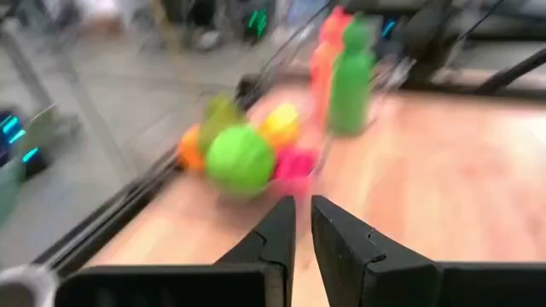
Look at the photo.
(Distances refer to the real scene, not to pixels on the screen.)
The spot at pixel x=525, y=37 and the spot at pixel x=20, y=80 sit about 372.1 cm from each other.
A straight line from the spot at pixel x=365, y=97 to the spot at pixel x=513, y=186 would be 25.0 cm long.
The spot at pixel x=20, y=80 is farther from the camera than the spot at pixel x=437, y=123 by 210.3 cm.
Looking through the camera, the spot at pixel x=491, y=56 is about 89.3 cm away.
Of the spot at pixel x=513, y=186 and the spot at pixel x=365, y=97, the shallower in depth is the spot at pixel x=513, y=186.
The distance from the camera to the spot at pixel x=131, y=121 is 260.7 cm.
